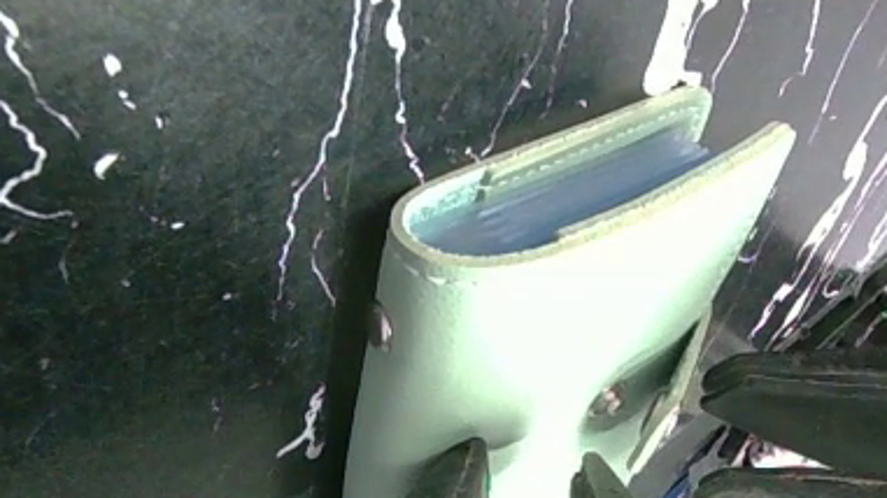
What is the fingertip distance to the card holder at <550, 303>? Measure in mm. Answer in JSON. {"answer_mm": 37}
